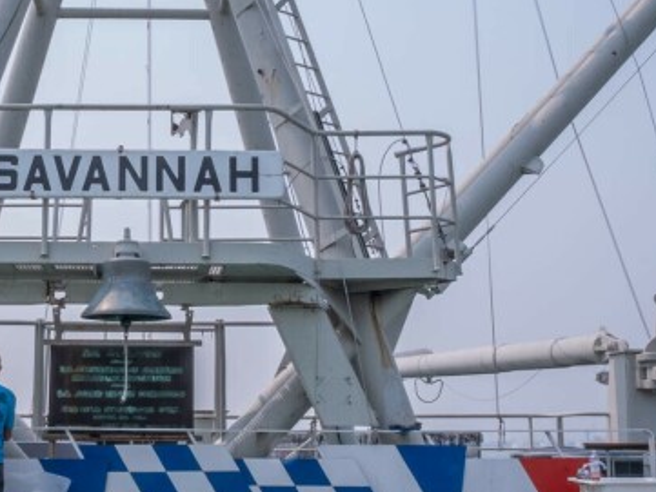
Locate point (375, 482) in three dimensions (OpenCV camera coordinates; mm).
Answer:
(416, 2146, 12064)

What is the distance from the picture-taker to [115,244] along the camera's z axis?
1248 centimetres

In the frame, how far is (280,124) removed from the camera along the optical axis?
50.7 ft

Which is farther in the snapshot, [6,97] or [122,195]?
[6,97]

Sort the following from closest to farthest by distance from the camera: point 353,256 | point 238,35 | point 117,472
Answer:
point 117,472 < point 353,256 < point 238,35

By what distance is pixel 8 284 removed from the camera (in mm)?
12986

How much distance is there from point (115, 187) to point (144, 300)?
1.36m

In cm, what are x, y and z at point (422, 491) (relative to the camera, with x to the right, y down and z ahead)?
(84, 223, 1211)

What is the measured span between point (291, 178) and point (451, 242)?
2289 mm

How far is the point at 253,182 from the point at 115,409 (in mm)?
4135

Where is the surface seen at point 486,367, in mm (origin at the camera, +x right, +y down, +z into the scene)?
(2885, 2259, 24936)

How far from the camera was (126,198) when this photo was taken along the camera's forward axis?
12.6 m

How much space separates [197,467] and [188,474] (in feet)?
0.34

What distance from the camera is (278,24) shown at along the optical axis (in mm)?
16152

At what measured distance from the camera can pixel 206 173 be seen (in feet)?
41.9

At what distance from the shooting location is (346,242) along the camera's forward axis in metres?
14.8

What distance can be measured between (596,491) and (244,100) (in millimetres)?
8525

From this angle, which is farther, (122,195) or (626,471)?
(626,471)

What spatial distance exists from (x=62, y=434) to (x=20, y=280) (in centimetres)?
320

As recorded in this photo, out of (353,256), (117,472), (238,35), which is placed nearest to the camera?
(117,472)

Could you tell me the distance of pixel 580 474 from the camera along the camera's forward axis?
11.9 m

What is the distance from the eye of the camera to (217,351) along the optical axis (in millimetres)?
16289

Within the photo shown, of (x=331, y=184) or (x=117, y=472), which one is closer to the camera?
(x=117, y=472)
